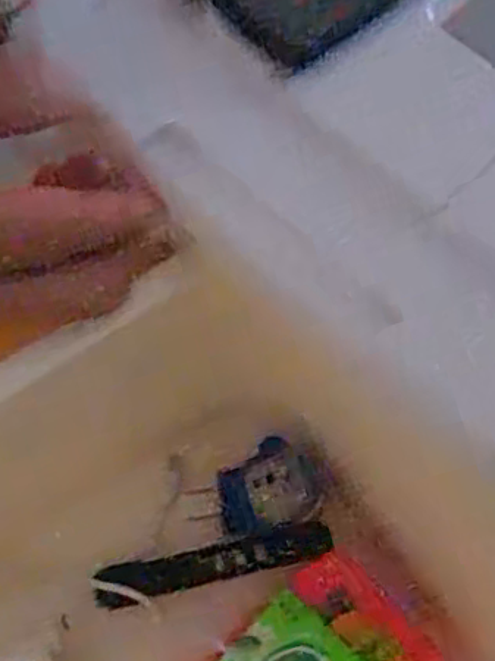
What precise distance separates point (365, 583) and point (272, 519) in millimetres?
53

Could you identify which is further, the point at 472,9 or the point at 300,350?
the point at 300,350

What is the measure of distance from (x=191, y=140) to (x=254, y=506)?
0.559 feet

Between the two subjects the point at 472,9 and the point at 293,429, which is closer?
the point at 472,9

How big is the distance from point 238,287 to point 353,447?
0.098 metres

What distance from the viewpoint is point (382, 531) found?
0.352m

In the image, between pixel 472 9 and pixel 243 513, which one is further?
pixel 243 513

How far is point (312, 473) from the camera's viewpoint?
1.233 ft

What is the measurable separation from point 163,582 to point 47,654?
2.40 inches

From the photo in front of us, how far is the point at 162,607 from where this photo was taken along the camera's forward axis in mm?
376

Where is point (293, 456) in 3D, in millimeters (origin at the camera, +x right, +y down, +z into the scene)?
(21, 59, 383)

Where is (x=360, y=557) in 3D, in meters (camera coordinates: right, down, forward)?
(0.048, 0.098, 0.354)

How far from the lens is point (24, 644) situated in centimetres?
36.0

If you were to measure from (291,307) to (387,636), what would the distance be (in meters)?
0.151

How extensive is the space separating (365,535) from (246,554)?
2.30 inches

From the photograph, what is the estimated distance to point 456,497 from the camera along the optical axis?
33.1cm

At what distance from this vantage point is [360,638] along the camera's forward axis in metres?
0.346

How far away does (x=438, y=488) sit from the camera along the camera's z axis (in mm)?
335

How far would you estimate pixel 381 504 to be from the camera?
1.166 ft

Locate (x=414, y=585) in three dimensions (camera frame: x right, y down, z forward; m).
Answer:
(0.069, 0.105, 0.340)

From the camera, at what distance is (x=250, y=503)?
1.274 ft
